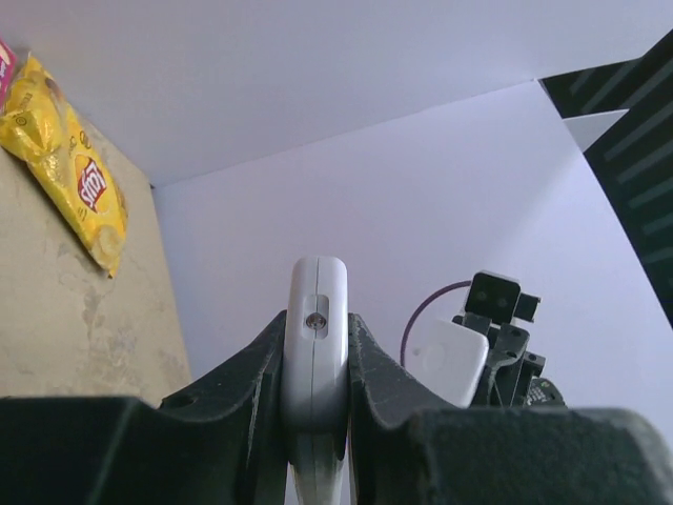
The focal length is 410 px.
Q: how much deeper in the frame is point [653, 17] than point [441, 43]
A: The offset in depth of point [653, 17] relative to point [441, 43] is 5.6 inches.
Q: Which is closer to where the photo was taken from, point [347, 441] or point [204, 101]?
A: Out of point [347, 441] and point [204, 101], closest to the camera is point [347, 441].
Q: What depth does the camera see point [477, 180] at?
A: Along the camera's viewing axis, point [477, 180] is 35.3 inches out.
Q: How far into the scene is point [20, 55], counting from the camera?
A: From the lens, point [20, 55] is about 19.3 inches away.
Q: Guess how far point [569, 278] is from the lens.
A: Looking through the camera, point [569, 278] is about 32.9 inches away.
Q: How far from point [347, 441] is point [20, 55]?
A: The direct distance between point [20, 55] and point [347, 441] works out to 24.3 inches.
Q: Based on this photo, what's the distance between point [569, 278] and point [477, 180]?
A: As the crow flies, point [569, 278] to point [477, 180] is 10.9 inches.
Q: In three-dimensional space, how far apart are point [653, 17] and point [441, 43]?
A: distance from point [653, 17] to point [441, 43] is roughly 20.9 inches
